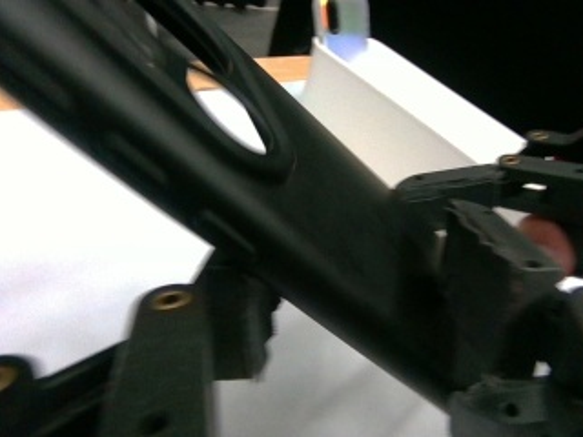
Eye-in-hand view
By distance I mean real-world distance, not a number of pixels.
Can you estimate how far point <388, 241> is from point <112, 255>?
Answer: Around 0.198 m.
What's the range from the camera to point <20, 223>?
Answer: Around 0.259 m.
Point <197, 335> is how far from the camera?
Answer: Around 0.064 m.
does point <53, 104> exceed 0.1 m in distance from the camera
Write 1 for yes and 0 for no.
Answer: 0
How far from the camera would you say point <388, 241> is?
Answer: Around 0.122 m.
what depth is point <250, 26> at
Answer: Around 2.323 m.
How far into the scene is point <112, 255>, counting from the camera?
Answer: Around 0.259 m.
the depth at point <368, 319>?
Answer: Around 0.087 m.
